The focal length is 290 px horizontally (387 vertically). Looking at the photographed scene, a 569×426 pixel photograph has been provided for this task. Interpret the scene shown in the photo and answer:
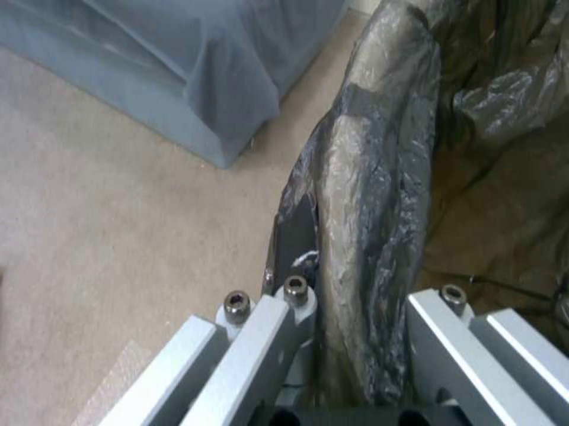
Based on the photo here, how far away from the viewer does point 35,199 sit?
0.675 m

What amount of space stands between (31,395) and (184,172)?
419 millimetres

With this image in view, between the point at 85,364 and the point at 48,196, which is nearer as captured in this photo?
the point at 85,364

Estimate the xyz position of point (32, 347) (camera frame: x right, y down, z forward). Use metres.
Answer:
(-0.440, 0.170, 0.505)

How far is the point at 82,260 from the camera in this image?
1.942 feet

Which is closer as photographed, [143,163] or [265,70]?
[265,70]

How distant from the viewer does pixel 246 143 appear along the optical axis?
76.0cm

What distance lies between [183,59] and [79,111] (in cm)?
51.4

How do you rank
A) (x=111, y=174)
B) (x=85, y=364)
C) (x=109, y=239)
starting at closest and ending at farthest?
(x=85, y=364) → (x=109, y=239) → (x=111, y=174)

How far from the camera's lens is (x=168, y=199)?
674mm

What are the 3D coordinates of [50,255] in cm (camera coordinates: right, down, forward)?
(-48.5, 6.0, 59.7)

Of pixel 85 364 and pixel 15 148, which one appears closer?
pixel 85 364

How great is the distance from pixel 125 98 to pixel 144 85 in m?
0.123

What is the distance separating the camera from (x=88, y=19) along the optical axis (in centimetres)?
60.2

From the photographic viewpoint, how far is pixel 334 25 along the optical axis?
907mm

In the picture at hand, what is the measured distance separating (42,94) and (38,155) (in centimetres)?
22.9

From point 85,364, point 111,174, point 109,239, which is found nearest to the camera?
point 85,364

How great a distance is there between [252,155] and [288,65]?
0.604ft

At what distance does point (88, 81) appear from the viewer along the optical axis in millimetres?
825

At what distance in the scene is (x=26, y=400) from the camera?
0.463 m

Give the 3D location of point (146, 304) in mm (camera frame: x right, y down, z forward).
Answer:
(-259, 122, 540)

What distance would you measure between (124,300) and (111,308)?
0.023 metres

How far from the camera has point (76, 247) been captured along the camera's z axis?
0.607 m
